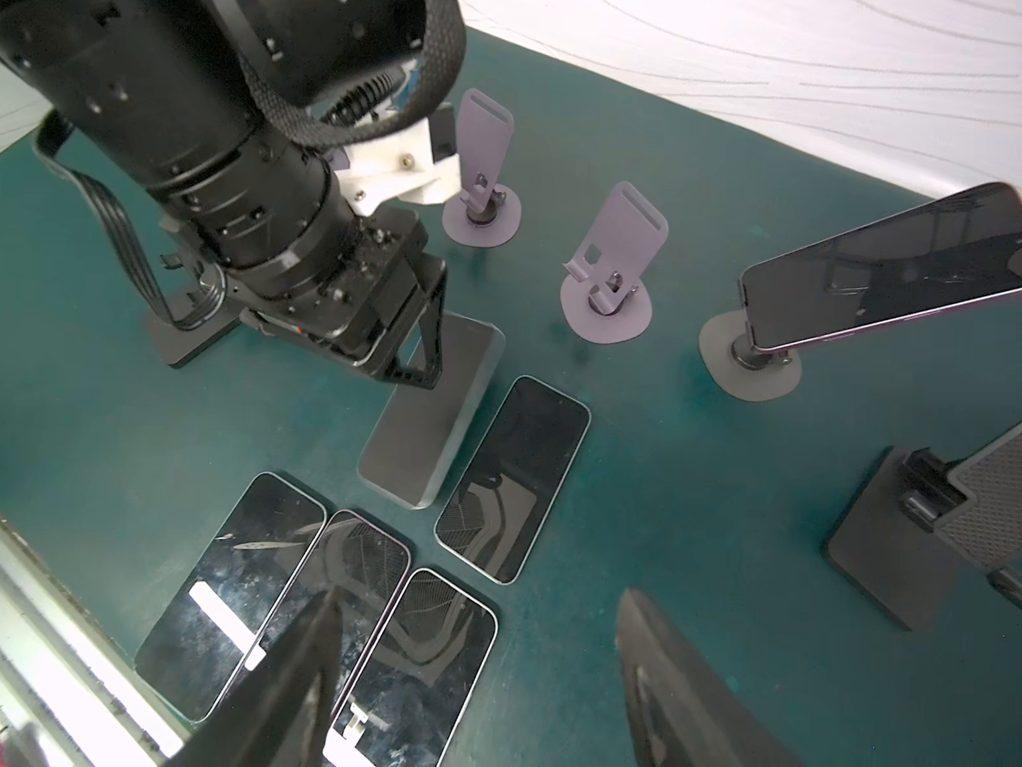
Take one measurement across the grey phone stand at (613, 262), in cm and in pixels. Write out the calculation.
Real span ≈ 13.3 cm
Edges: (597, 343), (629, 183)
Apparent span = √((629 − 597)² + (343 − 183)²) = 163 px
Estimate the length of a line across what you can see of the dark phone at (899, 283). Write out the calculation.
Real span ≈ 6.9 cm
Edges: (884, 219), (908, 319)
Apparent span = √((908 − 884)² + (319 − 219)²) = 103 px
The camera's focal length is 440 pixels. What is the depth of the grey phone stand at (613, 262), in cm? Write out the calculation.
Depth = focal length × real span / apparent span = 440 × 13.3 / 163 = 35.9 cm
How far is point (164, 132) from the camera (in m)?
0.126
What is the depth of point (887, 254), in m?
0.285
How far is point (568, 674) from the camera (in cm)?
29.5
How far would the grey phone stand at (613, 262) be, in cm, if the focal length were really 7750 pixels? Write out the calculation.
Depth = focal length × real span / apparent span = 7750 × 13.3 / 163 = 632.4 cm
